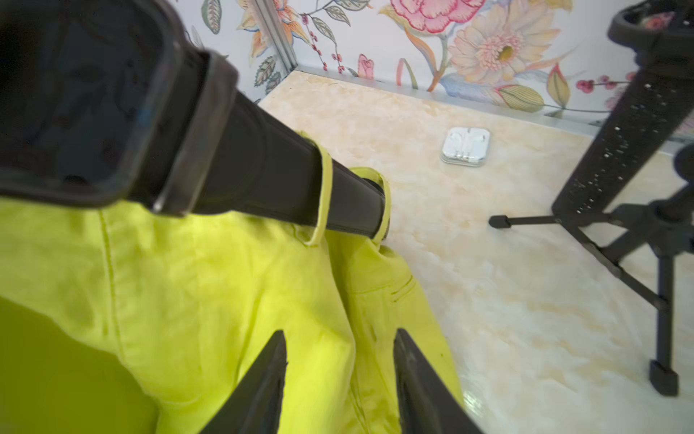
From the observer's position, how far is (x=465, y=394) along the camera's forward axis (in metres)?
0.229

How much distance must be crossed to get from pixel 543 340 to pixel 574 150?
0.232 meters

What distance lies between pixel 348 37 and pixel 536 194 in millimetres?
448

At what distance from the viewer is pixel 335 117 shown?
1.644 ft

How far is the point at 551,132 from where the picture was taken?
33.4 cm

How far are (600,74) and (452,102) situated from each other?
17.6 cm

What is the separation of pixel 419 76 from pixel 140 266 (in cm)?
50.3

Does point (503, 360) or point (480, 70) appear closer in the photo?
point (503, 360)

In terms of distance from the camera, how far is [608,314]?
226 mm

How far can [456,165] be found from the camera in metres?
0.356

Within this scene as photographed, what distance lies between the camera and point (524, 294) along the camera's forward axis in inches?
9.98

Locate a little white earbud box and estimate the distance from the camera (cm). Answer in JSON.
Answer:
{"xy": [465, 147], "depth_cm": 35.0}

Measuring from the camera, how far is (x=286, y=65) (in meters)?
0.713

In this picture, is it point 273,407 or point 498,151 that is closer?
point 273,407

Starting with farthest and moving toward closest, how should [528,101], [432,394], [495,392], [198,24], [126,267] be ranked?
1. [198,24]
2. [528,101]
3. [495,392]
4. [126,267]
5. [432,394]

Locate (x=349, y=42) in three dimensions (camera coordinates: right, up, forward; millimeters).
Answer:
(23, 331, 522)

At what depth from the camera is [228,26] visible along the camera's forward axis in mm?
585

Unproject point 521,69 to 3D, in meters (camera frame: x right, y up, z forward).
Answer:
(0.264, 0.187, 0.352)
